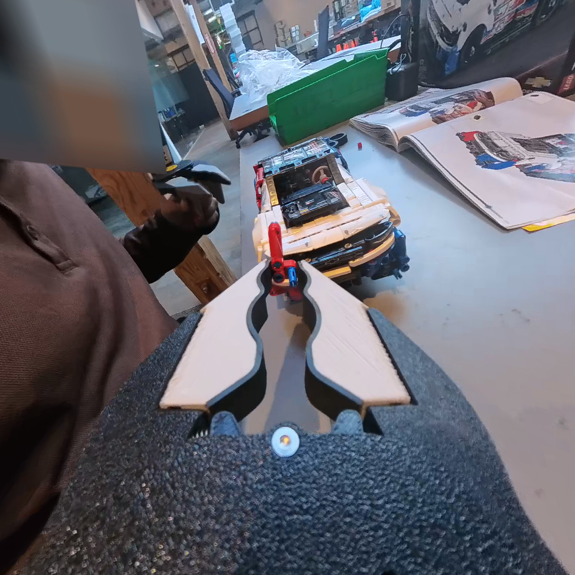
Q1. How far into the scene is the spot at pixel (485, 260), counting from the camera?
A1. 0.205 metres

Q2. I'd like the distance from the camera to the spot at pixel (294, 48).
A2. 4.747 metres

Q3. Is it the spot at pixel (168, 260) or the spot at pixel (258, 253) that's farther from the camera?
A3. the spot at pixel (168, 260)

